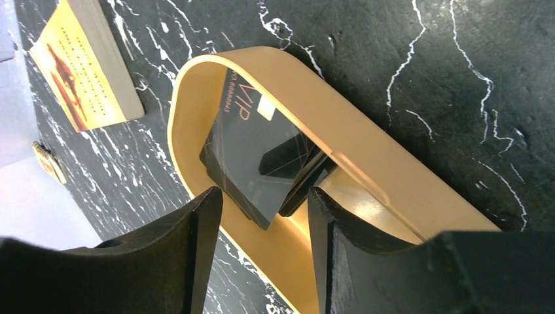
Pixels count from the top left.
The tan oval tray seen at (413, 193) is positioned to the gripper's right.
